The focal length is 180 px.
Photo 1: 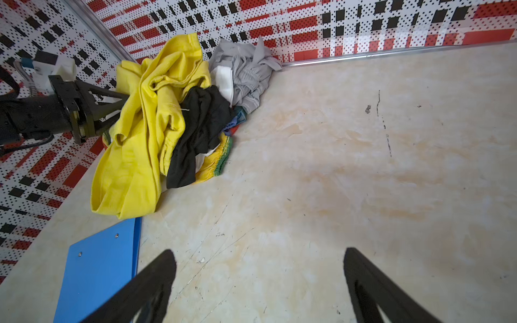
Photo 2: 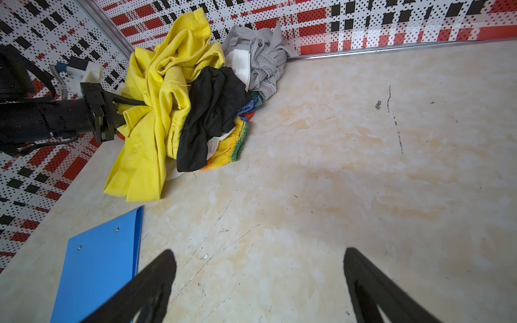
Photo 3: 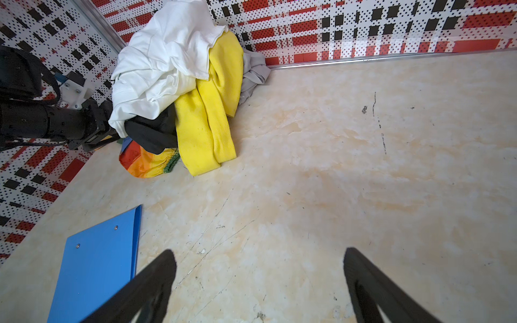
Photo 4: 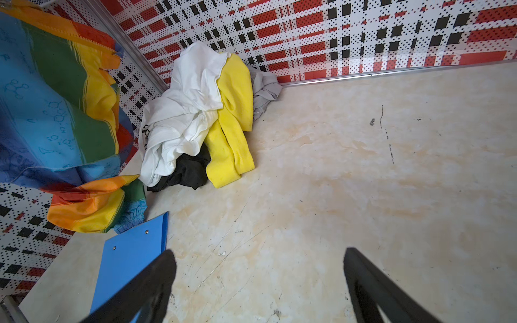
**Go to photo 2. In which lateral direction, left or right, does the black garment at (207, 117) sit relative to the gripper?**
Left

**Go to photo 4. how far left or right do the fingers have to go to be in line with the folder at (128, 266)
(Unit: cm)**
27.3 centimeters to the left

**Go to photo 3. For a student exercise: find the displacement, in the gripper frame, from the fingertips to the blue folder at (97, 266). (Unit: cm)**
29.7 centimeters to the left; 22.9 centimeters down; 15.5 centimeters forward

